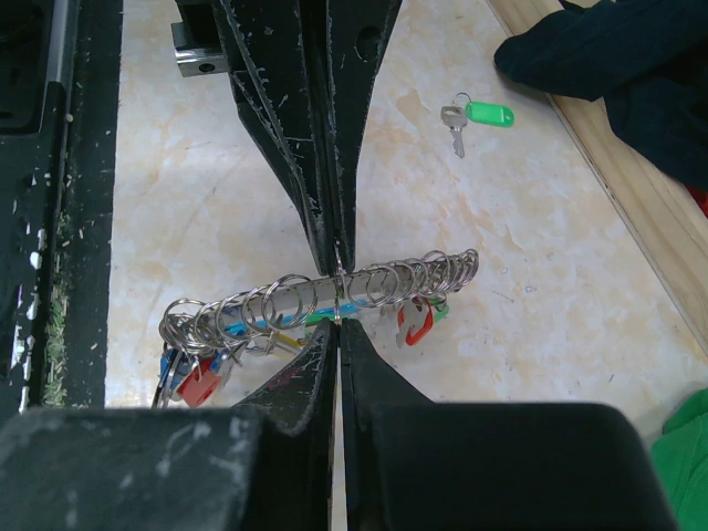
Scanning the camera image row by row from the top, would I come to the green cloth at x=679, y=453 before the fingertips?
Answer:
No
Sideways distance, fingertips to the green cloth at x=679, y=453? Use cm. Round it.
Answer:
21 cm to the right
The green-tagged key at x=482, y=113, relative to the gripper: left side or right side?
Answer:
Right
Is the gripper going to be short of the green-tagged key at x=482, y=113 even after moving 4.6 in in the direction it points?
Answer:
Yes
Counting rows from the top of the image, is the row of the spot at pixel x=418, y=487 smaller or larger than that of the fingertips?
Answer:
Larger
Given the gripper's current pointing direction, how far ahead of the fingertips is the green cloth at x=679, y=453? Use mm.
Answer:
6 mm
